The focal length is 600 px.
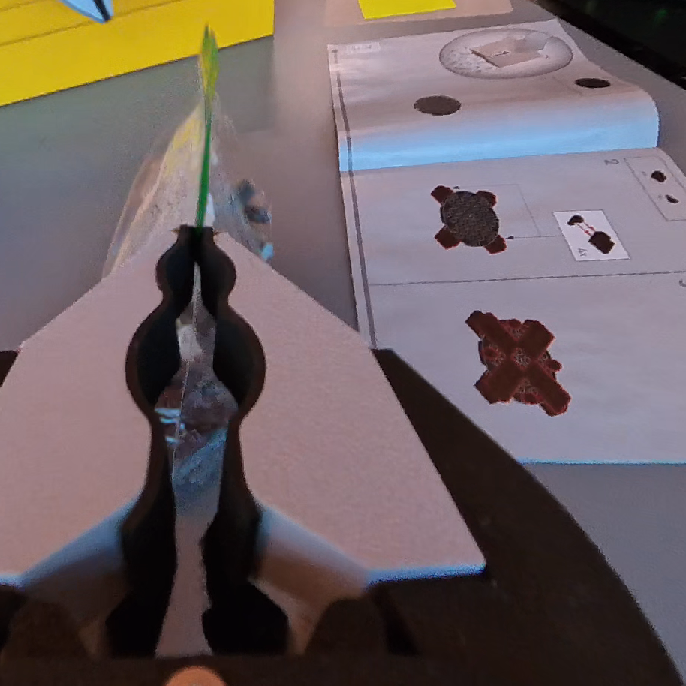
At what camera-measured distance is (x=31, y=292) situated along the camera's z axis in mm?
303

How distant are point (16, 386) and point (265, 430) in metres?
0.037

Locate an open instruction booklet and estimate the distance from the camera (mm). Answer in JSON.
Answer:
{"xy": [577, 267], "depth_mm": 319}

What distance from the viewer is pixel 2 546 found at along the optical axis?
62mm

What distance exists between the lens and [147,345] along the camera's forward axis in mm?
94

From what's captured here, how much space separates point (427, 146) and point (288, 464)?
331mm

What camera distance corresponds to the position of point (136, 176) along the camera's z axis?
1.223 feet

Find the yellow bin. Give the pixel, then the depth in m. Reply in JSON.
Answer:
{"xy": [172, 2], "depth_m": 0.446}

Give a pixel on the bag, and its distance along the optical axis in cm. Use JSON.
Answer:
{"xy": [187, 190], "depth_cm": 16.9}

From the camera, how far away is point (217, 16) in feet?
1.554

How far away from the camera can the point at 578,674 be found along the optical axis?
0.215ft

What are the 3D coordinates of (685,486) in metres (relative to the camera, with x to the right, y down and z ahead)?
(0.111, 0.047, 0.247)

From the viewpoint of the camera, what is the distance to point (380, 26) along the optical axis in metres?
0.513

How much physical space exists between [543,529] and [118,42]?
504mm

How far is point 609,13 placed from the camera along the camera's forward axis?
0.505m

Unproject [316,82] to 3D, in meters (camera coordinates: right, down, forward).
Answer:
(-0.024, -0.202, 0.453)
